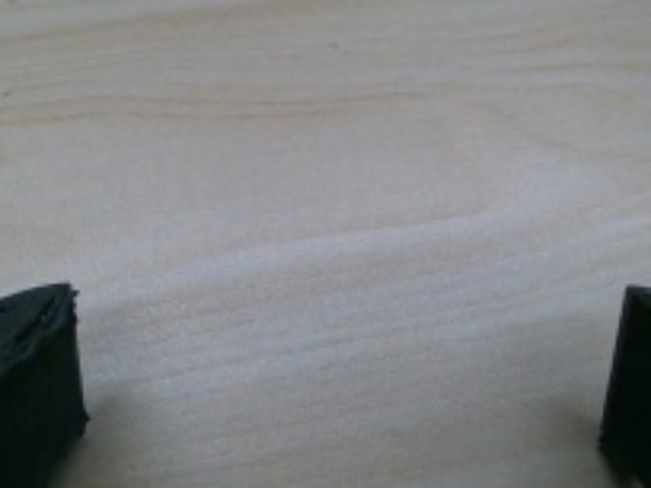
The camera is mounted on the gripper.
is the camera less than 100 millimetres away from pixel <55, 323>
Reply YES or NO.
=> YES.
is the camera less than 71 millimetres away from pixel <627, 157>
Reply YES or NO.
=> NO.
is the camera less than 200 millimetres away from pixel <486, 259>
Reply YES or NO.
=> YES.
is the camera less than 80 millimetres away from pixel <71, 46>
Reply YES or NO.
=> NO.
